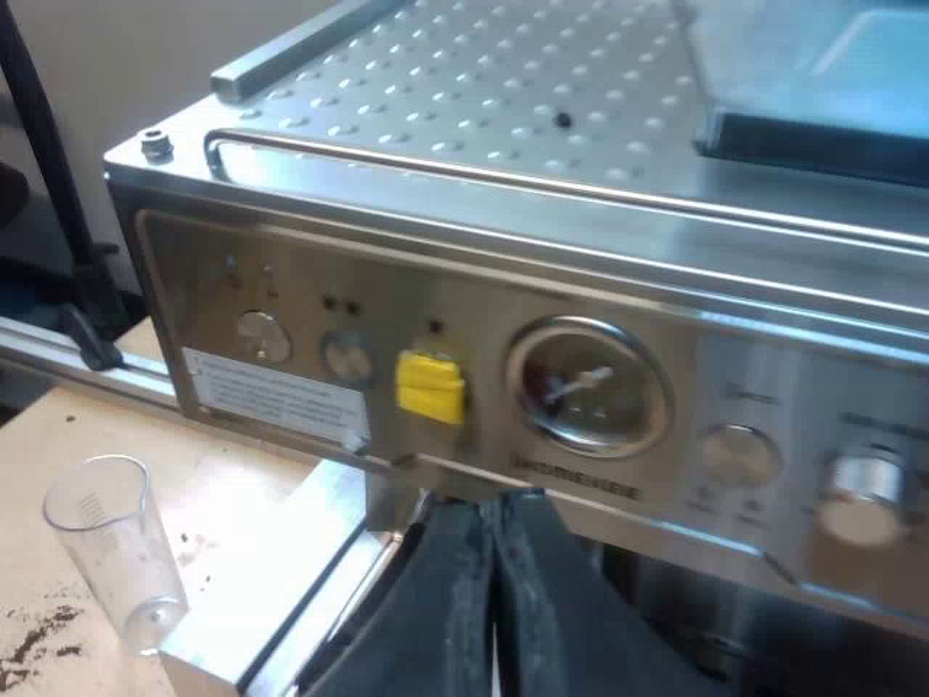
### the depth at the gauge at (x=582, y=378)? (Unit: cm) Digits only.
23.8

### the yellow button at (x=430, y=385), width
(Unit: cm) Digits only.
2.1

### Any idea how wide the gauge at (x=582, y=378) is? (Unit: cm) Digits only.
4.6

